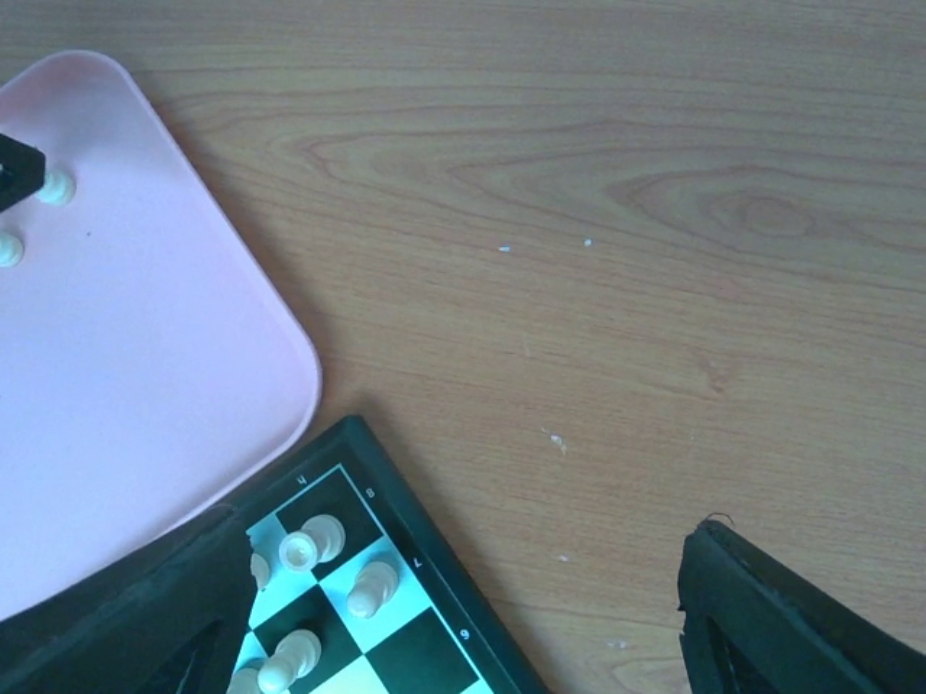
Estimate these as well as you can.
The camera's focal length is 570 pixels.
Quick check: fingertips to the pink tray at (159, 375), along the approach axis, how far? -> ~14.6 centimetres
Given the gripper's current pointing direction, how far ahead of the fingertips is the small cream pawn at (316, 542)? -> ~7.2 centimetres
The pink tray at (159, 375), left or right of the fingertips, and how much? -> left: 13.8 centimetres
I need to center on the small cream pawn at (316, 542). Shift left or right? -> left
